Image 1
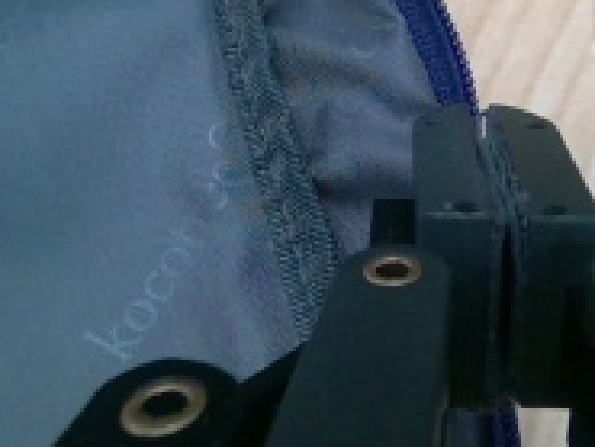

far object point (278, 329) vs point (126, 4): Point (126, 4).
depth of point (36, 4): 15.0 cm.
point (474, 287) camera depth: 8.4 cm.
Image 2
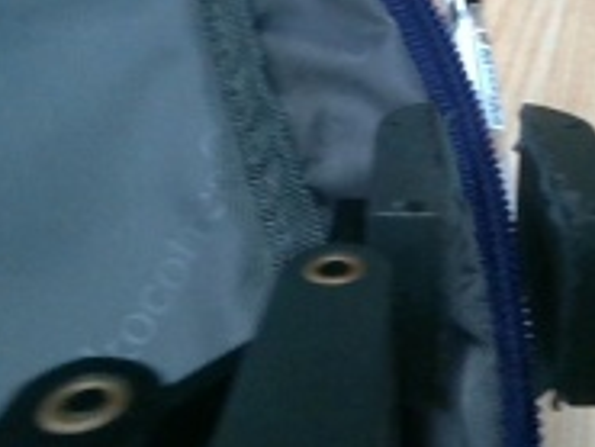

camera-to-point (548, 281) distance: 8.4 cm.
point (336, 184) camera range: 11.9 cm.
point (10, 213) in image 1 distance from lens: 13.1 cm.
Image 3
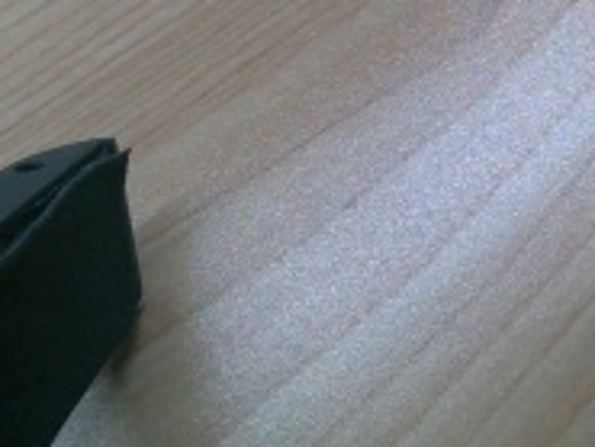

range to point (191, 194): 10.6 cm.
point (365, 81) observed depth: 10.7 cm.
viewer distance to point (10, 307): 6.9 cm.
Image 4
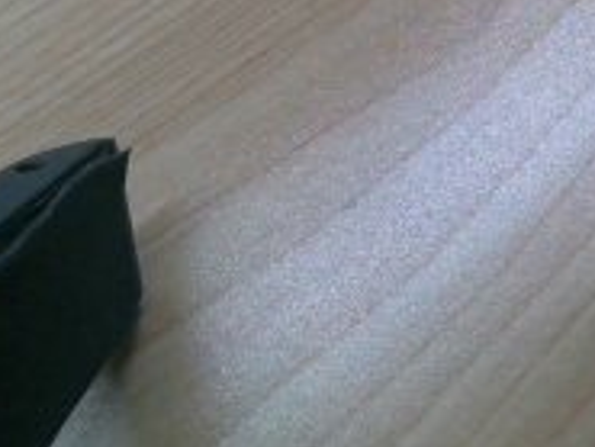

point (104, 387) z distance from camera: 9.9 cm.
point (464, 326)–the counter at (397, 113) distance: 3.4 cm.
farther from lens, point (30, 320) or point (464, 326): Point (464, 326).
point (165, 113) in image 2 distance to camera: 13.4 cm.
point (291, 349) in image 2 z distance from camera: 6.6 cm.
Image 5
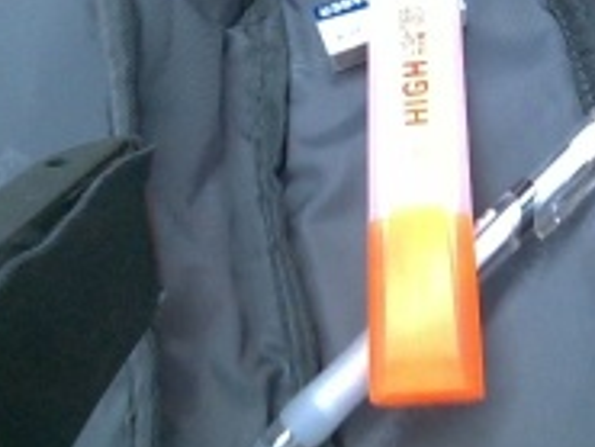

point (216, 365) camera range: 17.5 cm.
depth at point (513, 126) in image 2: 14.9 cm.
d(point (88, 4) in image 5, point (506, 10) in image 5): 11.5 cm.
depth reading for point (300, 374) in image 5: 18.0 cm.
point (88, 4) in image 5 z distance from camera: 19.0 cm.
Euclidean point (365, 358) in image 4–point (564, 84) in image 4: 5.1 cm.
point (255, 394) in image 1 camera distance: 6.8 cm.
